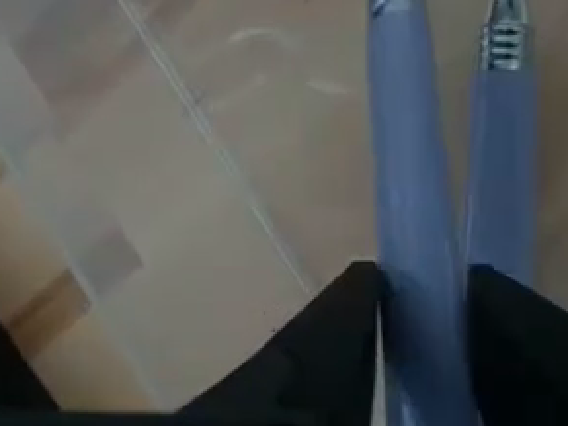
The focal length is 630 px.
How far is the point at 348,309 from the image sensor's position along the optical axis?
85 mm

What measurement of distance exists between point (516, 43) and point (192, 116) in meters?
0.078

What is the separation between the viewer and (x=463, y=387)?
96 mm

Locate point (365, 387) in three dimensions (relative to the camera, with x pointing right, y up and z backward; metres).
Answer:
(0.011, -0.024, -0.086)

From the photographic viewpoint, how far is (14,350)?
0.194 metres

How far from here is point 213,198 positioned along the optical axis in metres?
0.159

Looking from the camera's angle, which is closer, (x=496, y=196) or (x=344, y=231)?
(x=496, y=196)

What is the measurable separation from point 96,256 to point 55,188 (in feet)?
0.070

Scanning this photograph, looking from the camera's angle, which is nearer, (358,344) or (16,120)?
(358,344)

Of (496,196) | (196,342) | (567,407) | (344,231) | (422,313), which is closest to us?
(567,407)

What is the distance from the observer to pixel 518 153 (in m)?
0.120

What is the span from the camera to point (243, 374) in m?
0.069

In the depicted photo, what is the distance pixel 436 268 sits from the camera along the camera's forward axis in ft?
0.328

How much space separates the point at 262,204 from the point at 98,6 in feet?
0.211

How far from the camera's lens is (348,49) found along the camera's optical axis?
0.455ft

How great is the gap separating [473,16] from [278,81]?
0.152ft

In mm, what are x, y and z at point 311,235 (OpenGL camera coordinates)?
(7, -5, -150)
